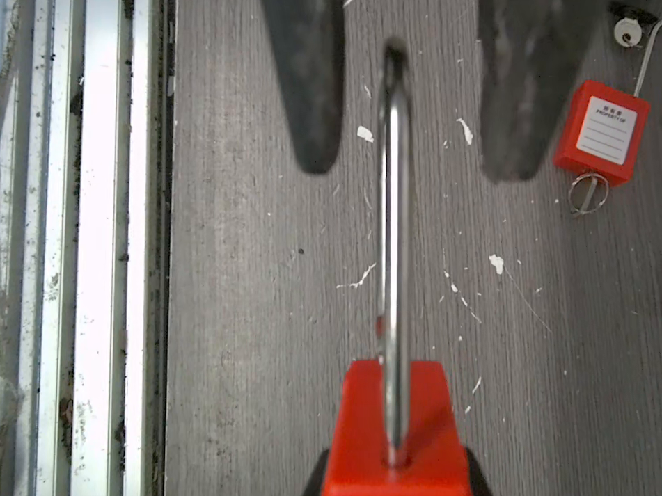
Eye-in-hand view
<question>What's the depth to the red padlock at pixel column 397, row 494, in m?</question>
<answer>0.066 m</answer>
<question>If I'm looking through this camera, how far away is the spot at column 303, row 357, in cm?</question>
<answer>28.0 cm</answer>
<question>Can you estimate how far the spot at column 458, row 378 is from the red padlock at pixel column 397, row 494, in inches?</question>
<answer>8.4 in</answer>
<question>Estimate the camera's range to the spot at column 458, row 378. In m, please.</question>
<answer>0.266 m</answer>
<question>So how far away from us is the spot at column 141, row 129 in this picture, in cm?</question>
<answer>29.7 cm</answer>
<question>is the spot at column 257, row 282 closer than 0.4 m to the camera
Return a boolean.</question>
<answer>true</answer>
